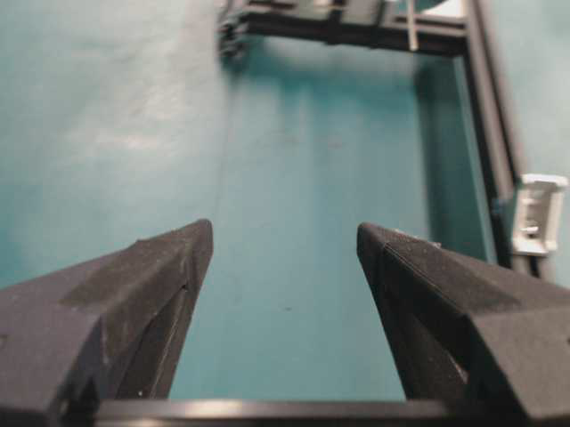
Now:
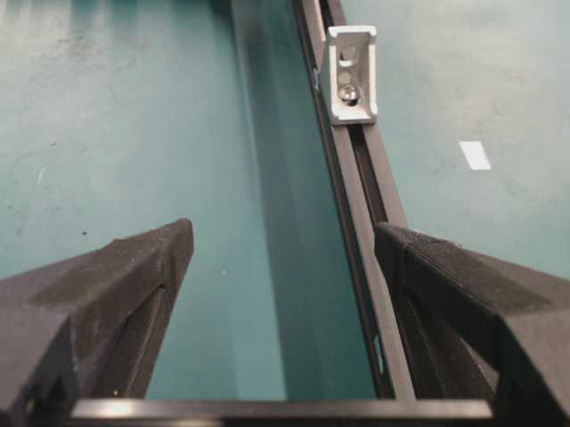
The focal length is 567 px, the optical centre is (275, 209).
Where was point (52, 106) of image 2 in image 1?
[264, 189]
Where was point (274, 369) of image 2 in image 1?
out of view
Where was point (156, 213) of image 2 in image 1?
[346, 299]
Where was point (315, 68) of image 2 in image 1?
[496, 198]
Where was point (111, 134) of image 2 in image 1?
[311, 222]
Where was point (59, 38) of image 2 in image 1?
[268, 128]
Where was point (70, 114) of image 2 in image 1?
[278, 199]
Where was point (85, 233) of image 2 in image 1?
[289, 306]
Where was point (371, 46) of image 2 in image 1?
[556, 194]
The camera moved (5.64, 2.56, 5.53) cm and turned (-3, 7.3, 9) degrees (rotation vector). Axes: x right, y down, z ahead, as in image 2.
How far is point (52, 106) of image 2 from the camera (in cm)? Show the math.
Same point in image 1: (264, 189)
Lens distortion: small
Without the rotation = (264, 189) rotated by (3, -7.3, -9) degrees = (186, 167)
Shift in x = 186 - 52 = 134 px
Pixels from centre = 186 - 275 = -89 px
Depth = (focal length · move right - pixels from centre · move ahead) / shift = (567 · 5.64 - (-89) · 5.53) / 134 = (3197.88 - (-492.17)) / 134 = 3690.05 / 134 = 27.5 cm
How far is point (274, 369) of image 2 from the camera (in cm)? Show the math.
Same point in image 1: out of view, so can't triangulate
Estimated depth ≈ 20.7 cm
